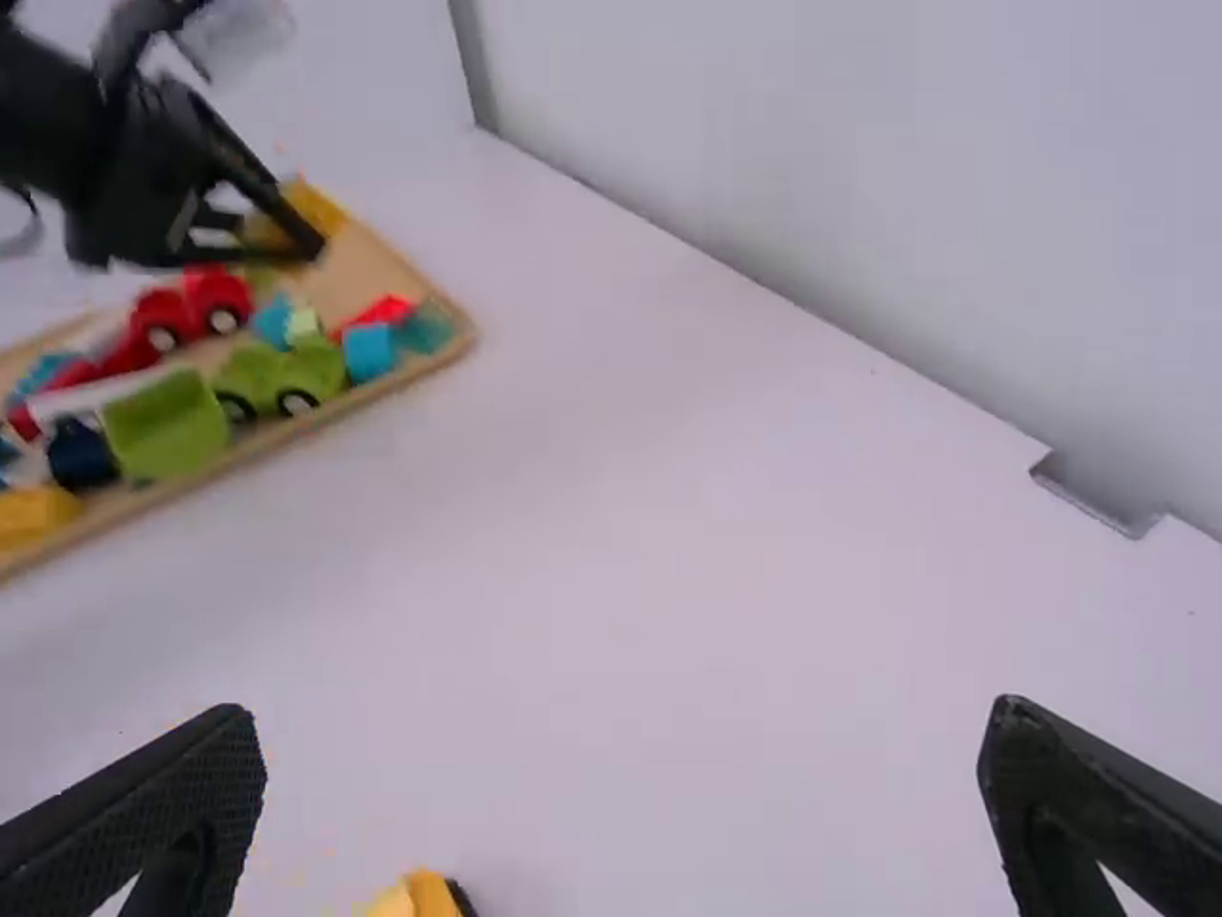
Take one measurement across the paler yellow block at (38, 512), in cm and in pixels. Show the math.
Physical size ≈ 3.1 cm
Edge pixels: (36, 489), (42, 538)
Size in pixels = √((42 - 36)² + (538 - 489)²) = 49 px
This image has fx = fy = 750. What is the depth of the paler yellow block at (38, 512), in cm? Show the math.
Depth = focal length × physical size / size in pixels = 750 × 3.1 / 49 = 47.4 cm
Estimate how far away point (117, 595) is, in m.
0.428
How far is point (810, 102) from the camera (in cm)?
49.5
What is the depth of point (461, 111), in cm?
85.5
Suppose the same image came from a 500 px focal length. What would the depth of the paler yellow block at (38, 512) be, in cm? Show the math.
Depth = focal length × physical size / size in pixels = 500 × 3.1 / 49 = 31.6 cm
